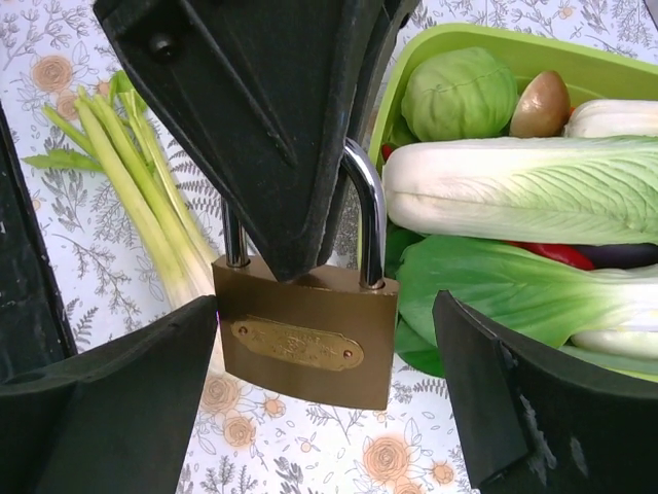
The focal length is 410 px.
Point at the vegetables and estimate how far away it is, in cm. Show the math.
Pixel: (534, 190)
Edges: (519, 240), (520, 139)
Span in pixels = √((520 − 519)² + (240 − 139)²) = 101 px
True span ≈ 7.0 cm
Distance = focal length × true span ÷ span in pixels = 410 × 7.0 ÷ 101 = 28.4 cm
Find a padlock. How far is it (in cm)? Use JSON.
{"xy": [304, 345], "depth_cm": 13.4}
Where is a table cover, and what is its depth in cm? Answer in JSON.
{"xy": [308, 463], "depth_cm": 37.4}
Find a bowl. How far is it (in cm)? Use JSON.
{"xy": [483, 42], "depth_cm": 36.0}
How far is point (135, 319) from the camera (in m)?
0.379
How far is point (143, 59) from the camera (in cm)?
10.1
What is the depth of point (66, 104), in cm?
40.0
